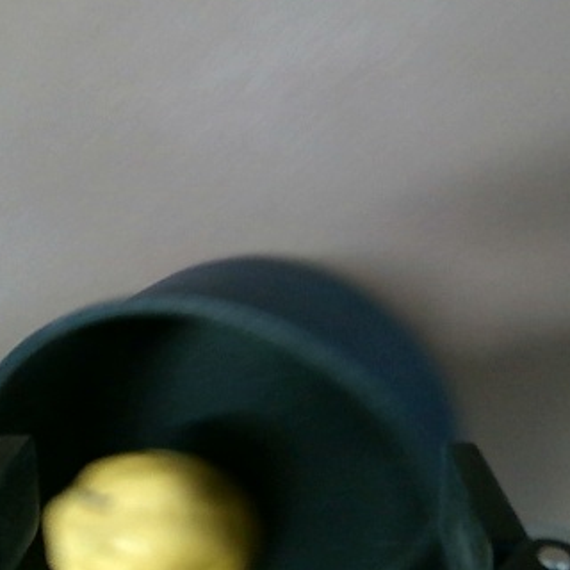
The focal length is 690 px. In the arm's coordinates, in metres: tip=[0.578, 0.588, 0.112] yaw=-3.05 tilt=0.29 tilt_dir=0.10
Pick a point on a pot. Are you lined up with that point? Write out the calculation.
Pot: at (392, 398)
Going straight down, the gripper lands at: (339, 326)
Error right in the image ≈ 0.028 m
Error up in the image ≈ -0.005 m
Image right, in the arm's axes = (cos(yaw), sin(yaw)) = (cos(-3.05), sin(-3.05)) = (-0.996, -0.091)
Image up, in the arm's axes = (-sin(yaw), cos(yaw)) = (0.091, -0.996)
Move = error right × image right + error up × image up = 0.028 × (-0.996, -0.091) + (-0.005) × (0.091, -0.996) = (-0.028, 0.002) m
Goal = tip + move = (0.578, 0.588) + (-0.028, 0.002) = (0.550, 0.590) m
Distance to move = √((-0.028)² + 0.002²) = 0.028 m
Lined up (within 0.02 m)? 0.028 ≥ 0.02, so no
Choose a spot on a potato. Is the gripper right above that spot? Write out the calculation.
Potato: at (146, 538)
Going straight down, the gripper lands at: (339, 326)
Error right in the image ≈ -0.046 m
Error up in the image ≈ -0.050 m
Image right, in the arm's axes = (cos(yaw), sin(yaw)) = (cos(-3.05), sin(-3.05)) = (-0.996, -0.091)
Image up, in the arm's axes = (-sin(yaw), cos(yaw)) = (0.091, -0.996)
Move = error right × image right + error up × image up = -0.046 × (-0.996, -0.091) + (-0.050) × (0.091, -0.996) = (0.041, 0.054) m
Goal = tip + move = (0.578, 0.588) + (0.041, 0.054) = (0.619, 0.642) m
Distance to move = √(0.041² + 0.054²) = 0.068 m
Lined up (within 0.02 m)? 0.068 ≥ 0.02, so no
